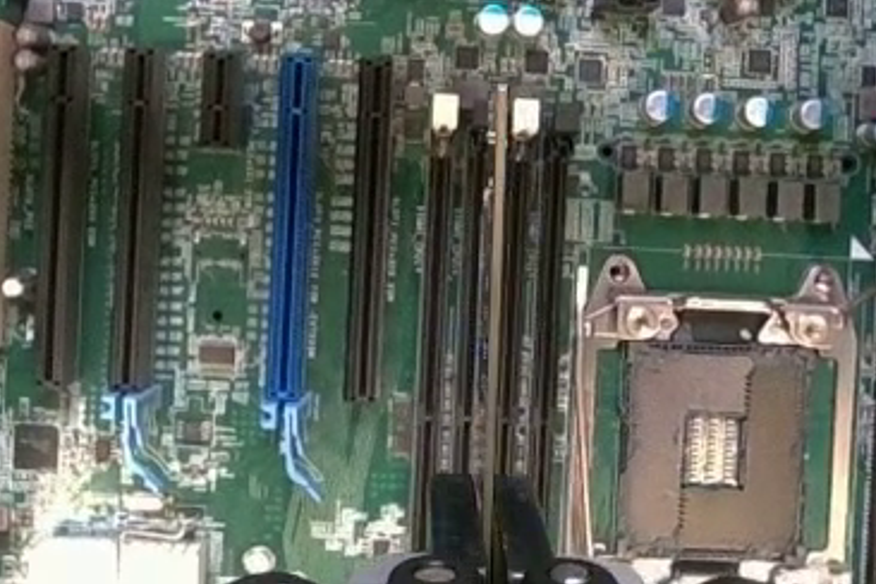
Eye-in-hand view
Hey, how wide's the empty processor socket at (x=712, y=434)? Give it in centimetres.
approx. 4.8 cm
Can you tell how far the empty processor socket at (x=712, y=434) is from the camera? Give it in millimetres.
approx. 254 mm
